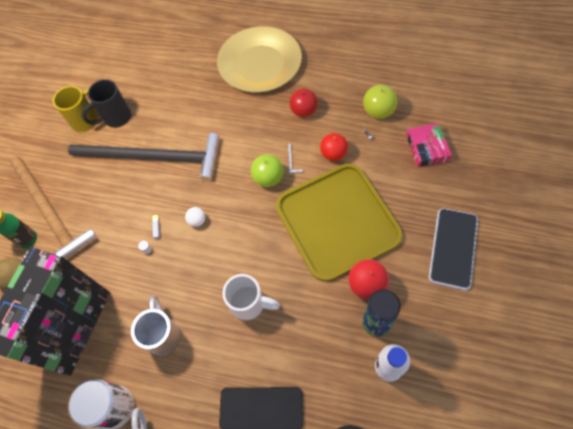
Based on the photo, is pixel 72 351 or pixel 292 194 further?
pixel 292 194

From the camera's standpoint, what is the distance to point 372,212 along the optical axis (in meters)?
1.032

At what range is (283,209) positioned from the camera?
3.438 feet

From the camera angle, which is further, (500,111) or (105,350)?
(500,111)

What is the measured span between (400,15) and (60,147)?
89.2cm

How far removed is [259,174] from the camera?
1027 millimetres

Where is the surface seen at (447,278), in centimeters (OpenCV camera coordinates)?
(30.8, 12.2, 95.9)

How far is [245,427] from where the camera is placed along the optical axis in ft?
2.857

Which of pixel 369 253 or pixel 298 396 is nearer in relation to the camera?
pixel 298 396

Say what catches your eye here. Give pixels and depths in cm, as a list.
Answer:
- mug [110, 109]: 110.6 cm
- bottle [12, 228]: 97.8 cm
- phone [260, 408]: 88.2 cm
- can [381, 312]: 81.3 cm

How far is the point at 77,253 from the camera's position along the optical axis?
1038 millimetres

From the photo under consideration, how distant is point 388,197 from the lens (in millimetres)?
1048

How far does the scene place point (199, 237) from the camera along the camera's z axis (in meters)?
1.036

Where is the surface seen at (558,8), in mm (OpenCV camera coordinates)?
(673, -510, 1236)

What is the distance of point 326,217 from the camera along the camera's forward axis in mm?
1034

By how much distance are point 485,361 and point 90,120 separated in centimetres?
97.5

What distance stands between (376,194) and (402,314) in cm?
25.2

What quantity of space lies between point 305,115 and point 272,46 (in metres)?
0.242
